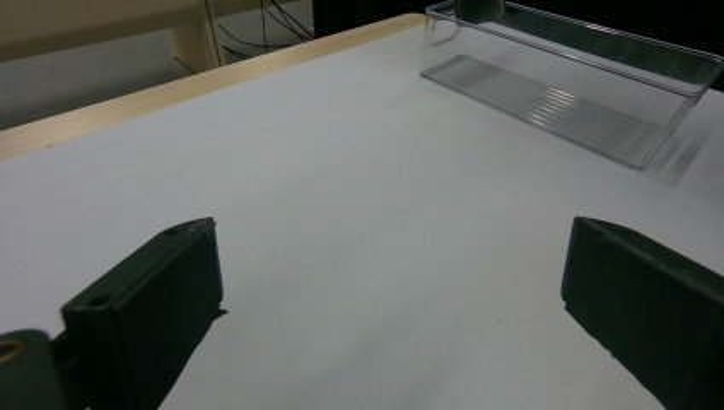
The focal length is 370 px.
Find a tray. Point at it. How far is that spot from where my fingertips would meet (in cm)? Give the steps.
Where the fingertips would meet: pixel (395, 227), depth ≈ 11.2 cm
Tray: pixel (598, 65), depth ≈ 30.8 cm
Forward = object depth - fingertip depth = 30.8 - 11.2 = 19.6 cm
Right of the fingertips ≈ 18.9 cm
Down from the fingertips ≈ -12.4 cm
Total distance = √(forward² + right² + down²) = √(19.6² + 18.9² + (-12.4)²) = 29.9 cm
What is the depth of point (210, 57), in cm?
163.5
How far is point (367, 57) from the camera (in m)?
0.479
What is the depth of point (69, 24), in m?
1.265
